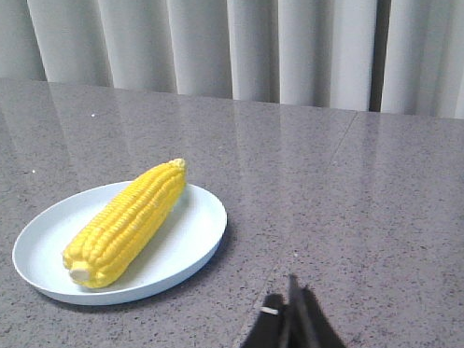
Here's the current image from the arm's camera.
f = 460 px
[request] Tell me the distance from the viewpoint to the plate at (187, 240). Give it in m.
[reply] 0.435 m.
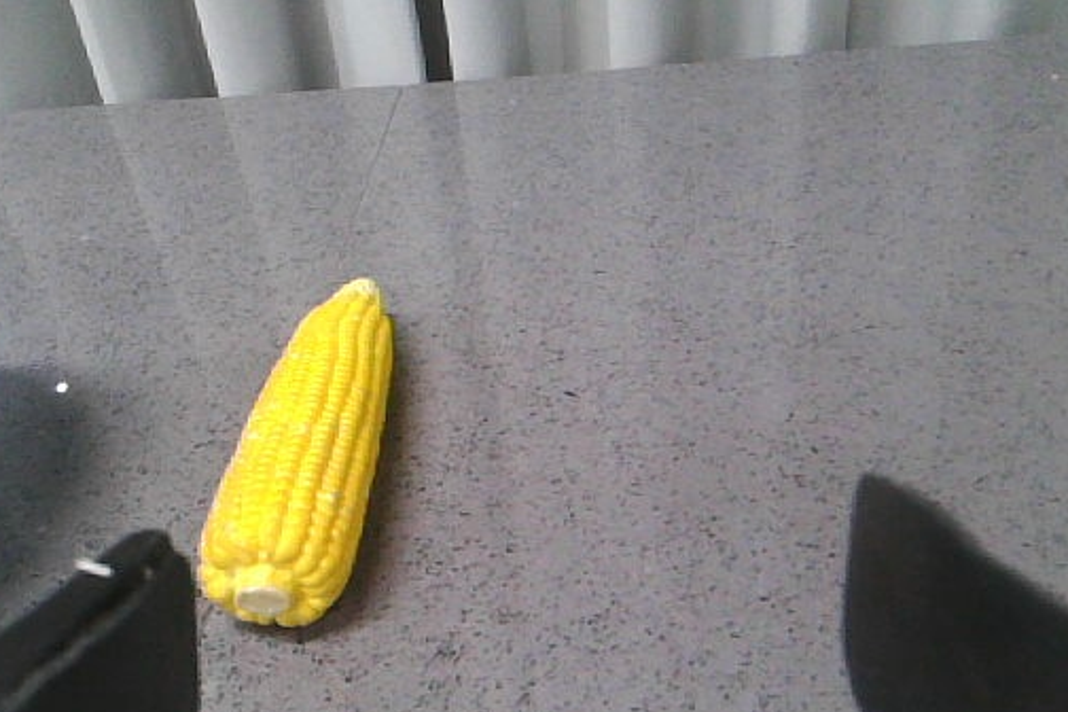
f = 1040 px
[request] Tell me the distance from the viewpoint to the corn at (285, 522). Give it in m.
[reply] 0.329 m.
